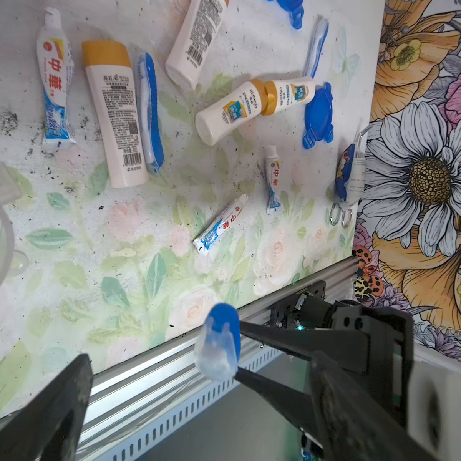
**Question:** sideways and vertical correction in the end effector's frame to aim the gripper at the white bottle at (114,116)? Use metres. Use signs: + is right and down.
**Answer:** [-0.079, -0.064]

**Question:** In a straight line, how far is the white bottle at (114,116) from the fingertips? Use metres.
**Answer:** 0.210

